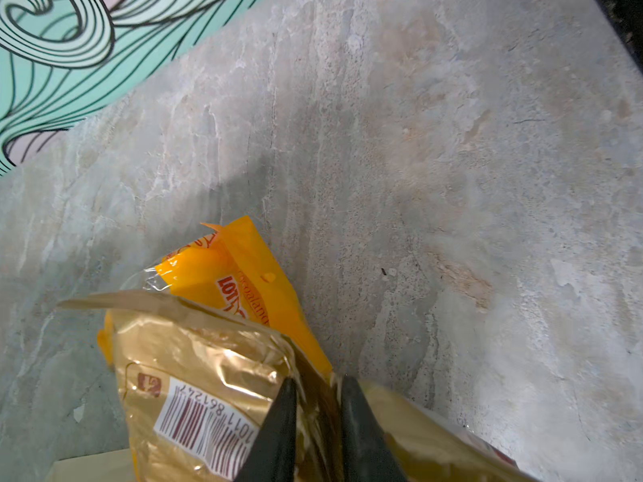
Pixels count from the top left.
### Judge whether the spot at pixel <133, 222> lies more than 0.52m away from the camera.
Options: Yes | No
No

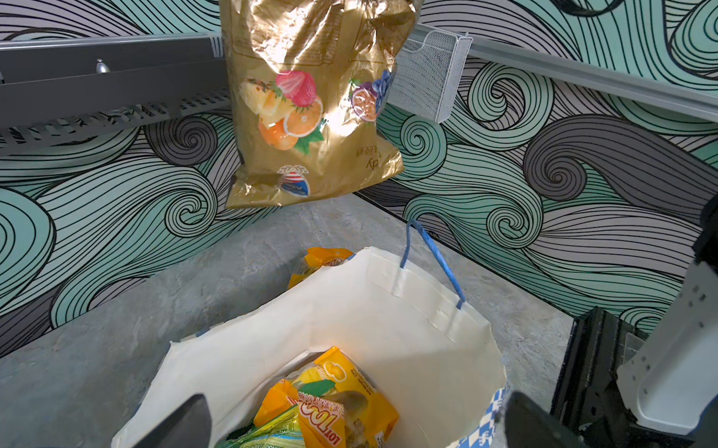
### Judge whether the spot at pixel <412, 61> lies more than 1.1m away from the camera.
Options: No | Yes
No

